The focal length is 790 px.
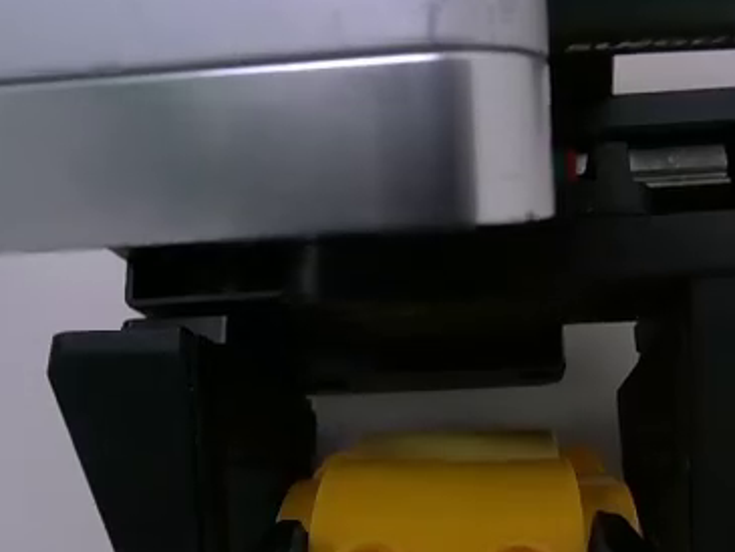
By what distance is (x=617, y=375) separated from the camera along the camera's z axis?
166 millimetres

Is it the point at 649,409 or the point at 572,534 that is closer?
the point at 572,534

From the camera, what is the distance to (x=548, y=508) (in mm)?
90

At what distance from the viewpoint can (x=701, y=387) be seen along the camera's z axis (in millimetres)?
92

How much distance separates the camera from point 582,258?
95 mm

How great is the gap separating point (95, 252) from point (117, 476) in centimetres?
12.2

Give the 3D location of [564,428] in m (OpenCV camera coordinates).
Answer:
(0.041, 0.031, 0.160)

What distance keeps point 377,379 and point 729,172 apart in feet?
0.221

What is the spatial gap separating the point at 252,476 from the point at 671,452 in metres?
0.059

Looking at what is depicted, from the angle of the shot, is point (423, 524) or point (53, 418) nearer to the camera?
point (423, 524)

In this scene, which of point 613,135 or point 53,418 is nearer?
point 613,135

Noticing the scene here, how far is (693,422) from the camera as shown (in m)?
0.093

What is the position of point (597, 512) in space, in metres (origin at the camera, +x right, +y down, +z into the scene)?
(0.028, 0.029, 0.094)

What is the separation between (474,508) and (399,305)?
27mm

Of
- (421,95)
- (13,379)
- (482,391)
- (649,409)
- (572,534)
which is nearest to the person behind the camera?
(421,95)

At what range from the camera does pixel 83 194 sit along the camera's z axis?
0.060 meters

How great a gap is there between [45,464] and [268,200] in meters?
0.140

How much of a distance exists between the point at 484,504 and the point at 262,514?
1.64 inches

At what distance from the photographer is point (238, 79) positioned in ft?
0.177

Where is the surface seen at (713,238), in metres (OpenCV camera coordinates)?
(0.041, -0.004, 0.091)

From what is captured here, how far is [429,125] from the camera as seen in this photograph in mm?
55

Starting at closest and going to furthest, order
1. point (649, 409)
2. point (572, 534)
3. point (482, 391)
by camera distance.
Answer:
point (572, 534)
point (649, 409)
point (482, 391)

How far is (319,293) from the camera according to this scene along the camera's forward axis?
0.102m
